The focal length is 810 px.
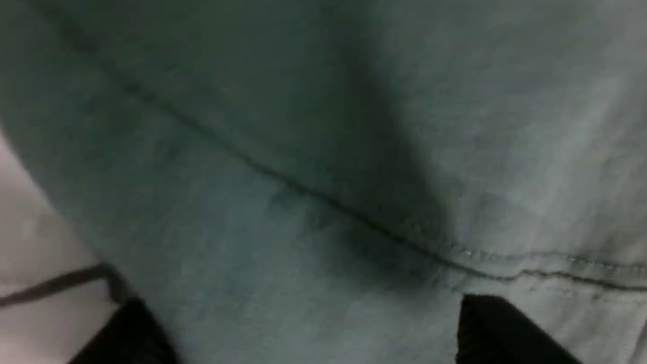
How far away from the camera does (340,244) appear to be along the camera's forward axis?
0.125m

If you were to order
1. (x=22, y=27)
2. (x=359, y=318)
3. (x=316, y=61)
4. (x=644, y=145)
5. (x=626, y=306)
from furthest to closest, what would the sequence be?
1. (x=626, y=306)
2. (x=644, y=145)
3. (x=359, y=318)
4. (x=316, y=61)
5. (x=22, y=27)

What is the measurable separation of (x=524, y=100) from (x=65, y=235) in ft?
0.249

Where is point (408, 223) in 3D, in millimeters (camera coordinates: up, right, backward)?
(-7, 13, -130)

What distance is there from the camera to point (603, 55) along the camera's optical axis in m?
0.138

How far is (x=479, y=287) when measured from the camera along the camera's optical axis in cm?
14.8

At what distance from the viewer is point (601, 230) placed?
0.167 m

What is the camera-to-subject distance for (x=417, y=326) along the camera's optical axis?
142 millimetres

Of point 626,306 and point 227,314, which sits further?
point 626,306

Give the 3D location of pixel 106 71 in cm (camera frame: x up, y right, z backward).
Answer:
(1.3, -2.6, -9.6)

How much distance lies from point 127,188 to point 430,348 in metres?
0.069

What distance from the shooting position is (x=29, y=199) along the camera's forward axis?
3.97 inches

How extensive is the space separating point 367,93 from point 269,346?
0.145ft

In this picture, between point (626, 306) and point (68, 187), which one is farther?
point (626, 306)

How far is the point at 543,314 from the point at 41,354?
0.100m

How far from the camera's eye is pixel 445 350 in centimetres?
15.1

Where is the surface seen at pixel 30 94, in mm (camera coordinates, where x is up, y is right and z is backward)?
(10, -34, -93)

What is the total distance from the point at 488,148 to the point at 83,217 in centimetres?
6.7

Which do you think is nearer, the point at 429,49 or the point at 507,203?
the point at 429,49

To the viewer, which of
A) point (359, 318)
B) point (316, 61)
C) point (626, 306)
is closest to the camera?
point (316, 61)

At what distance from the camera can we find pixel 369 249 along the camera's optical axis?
128 millimetres

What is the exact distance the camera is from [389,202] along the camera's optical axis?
0.127 metres
